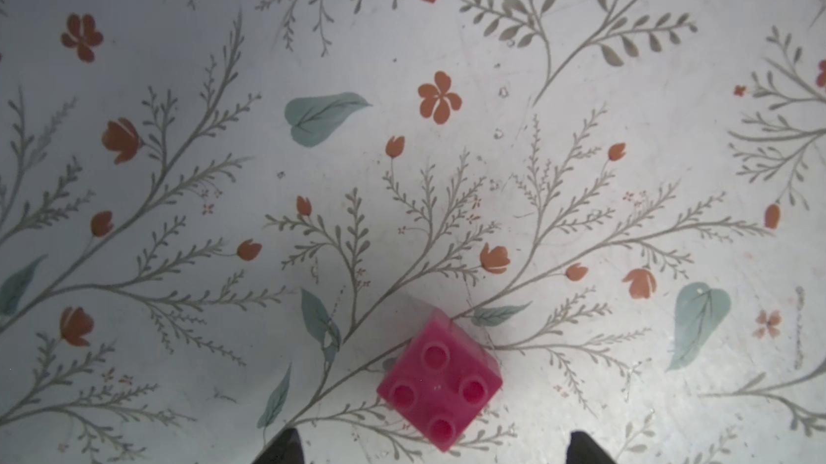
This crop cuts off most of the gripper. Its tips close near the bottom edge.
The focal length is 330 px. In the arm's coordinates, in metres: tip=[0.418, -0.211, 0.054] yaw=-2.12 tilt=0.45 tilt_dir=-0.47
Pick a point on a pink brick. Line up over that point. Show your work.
Pink brick: at (439, 391)
Spot straight below the gripper: (446, 423)
Offset right in the picture ~ -0.001 m
Offset up in the picture ~ 0.010 m
Picture right, in the arm's axes = (cos(yaw), sin(yaw)) = (cos(-2.12), sin(-2.12)) = (-0.522, -0.853)
Picture up, in the arm's axes = (-sin(yaw), cos(yaw)) = (0.853, -0.522)
Move = offset right * picture right + offset up * picture up = -0.001 * (-0.522, -0.853) + 0.010 * (0.853, -0.522) = (0.009, -0.004) m
New position = tip + move = (0.418, -0.211) + (0.009, -0.004) = (0.427, -0.215) m
Length of the move = sqrt(0.009**2 + (-0.004)**2) = 0.010 m
Lined up before moving (within 0.02 m)? 0.010 < 0.02, so yes
